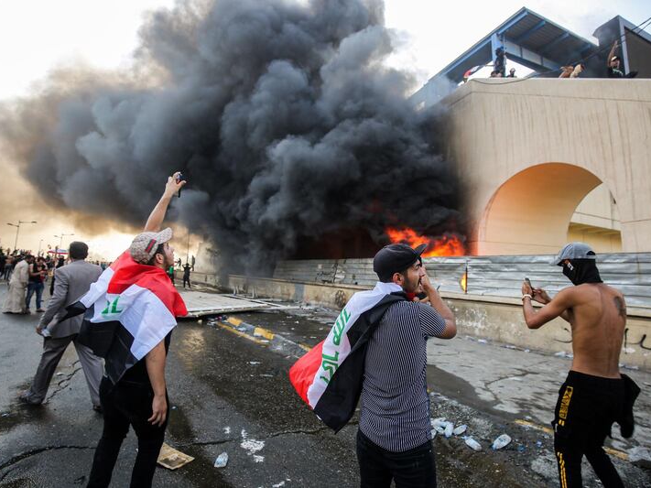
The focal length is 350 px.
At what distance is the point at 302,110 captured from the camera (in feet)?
56.1

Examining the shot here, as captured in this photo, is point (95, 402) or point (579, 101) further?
point (579, 101)

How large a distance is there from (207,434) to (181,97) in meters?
19.9

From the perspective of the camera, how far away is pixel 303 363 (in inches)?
66.5

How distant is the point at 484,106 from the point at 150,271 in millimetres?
12575

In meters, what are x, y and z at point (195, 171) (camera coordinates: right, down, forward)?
(-7.99, -4.43, 21.08)

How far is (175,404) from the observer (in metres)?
3.38

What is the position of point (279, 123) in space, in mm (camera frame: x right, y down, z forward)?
(-2223, -5797, 16693)

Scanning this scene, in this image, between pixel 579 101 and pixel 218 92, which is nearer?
pixel 579 101

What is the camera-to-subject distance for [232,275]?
2059 centimetres

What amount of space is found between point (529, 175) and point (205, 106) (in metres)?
16.4

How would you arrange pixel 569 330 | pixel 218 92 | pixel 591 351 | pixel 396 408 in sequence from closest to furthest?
pixel 396 408
pixel 591 351
pixel 569 330
pixel 218 92

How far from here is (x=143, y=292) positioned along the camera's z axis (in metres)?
1.70

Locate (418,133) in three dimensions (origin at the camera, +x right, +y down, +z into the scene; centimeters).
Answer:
(386, -462, 1479)

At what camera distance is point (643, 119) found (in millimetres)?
8345

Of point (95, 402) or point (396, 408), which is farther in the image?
point (95, 402)

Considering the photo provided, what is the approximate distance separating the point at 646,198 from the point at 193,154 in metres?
20.1

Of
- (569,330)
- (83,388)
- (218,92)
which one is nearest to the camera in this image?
(83,388)

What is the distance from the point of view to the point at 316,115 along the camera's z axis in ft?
56.8

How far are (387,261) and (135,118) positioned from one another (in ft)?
79.3

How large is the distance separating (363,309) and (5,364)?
5.43 m

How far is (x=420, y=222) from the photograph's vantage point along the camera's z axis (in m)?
14.2

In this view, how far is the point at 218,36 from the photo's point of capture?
1837cm
